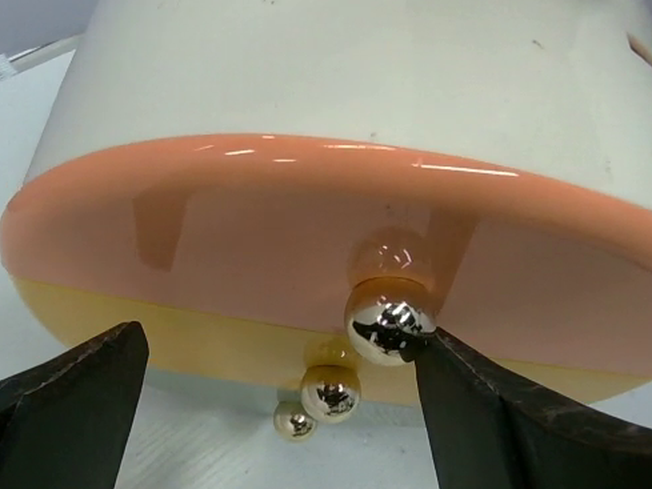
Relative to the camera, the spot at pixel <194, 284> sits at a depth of 0.14 metres.
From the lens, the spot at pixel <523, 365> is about 0.17 metres away.
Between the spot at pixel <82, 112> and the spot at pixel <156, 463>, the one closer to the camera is the spot at pixel <82, 112>.
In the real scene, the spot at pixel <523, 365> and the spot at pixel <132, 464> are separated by 0.23 metres, point to point.
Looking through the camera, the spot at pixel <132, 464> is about 0.28 metres away.
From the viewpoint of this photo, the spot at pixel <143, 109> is 0.11 metres away.
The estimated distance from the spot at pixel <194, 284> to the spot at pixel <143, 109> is 0.05 metres.
